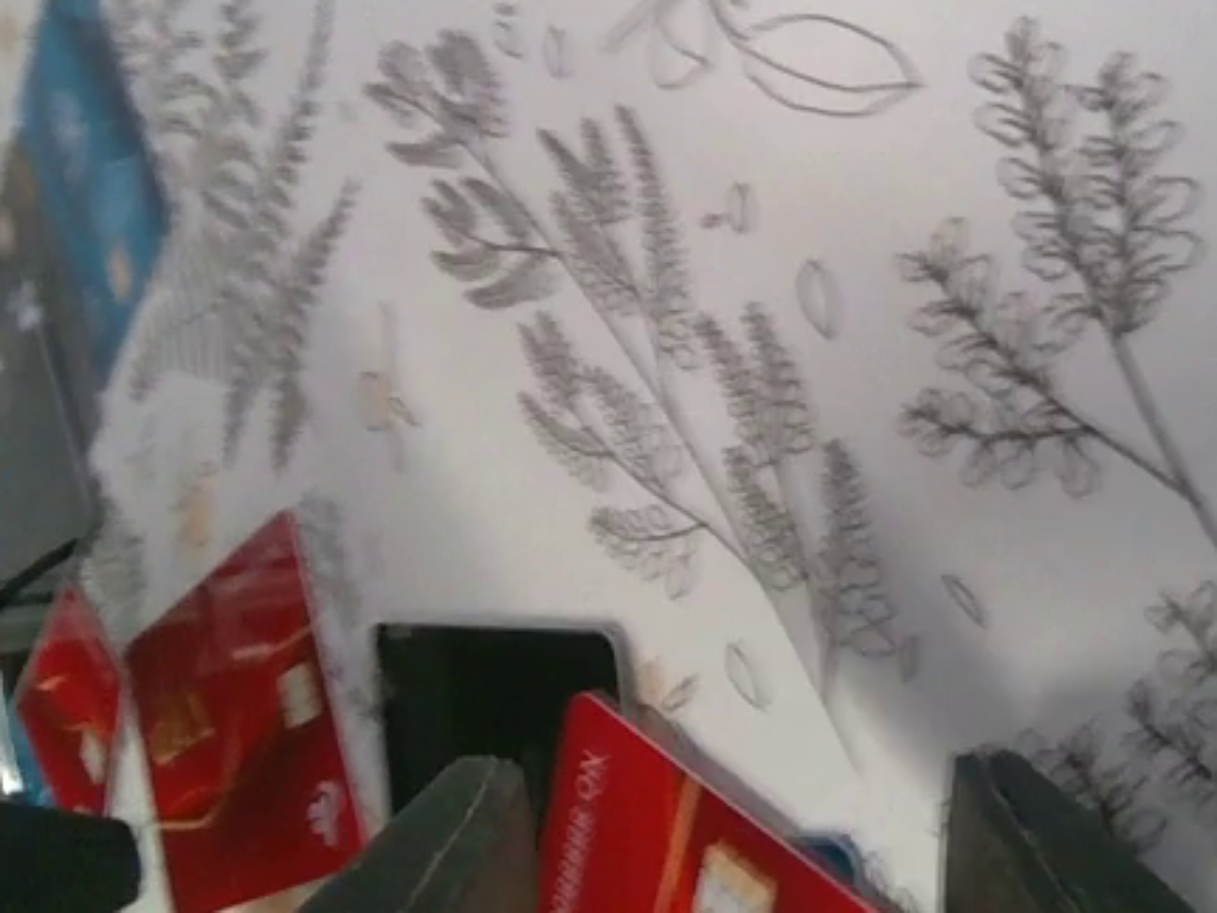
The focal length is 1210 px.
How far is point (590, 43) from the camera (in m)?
0.13
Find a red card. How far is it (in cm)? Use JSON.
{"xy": [257, 815], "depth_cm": 19.7}
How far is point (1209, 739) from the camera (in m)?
0.08
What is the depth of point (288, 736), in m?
0.19
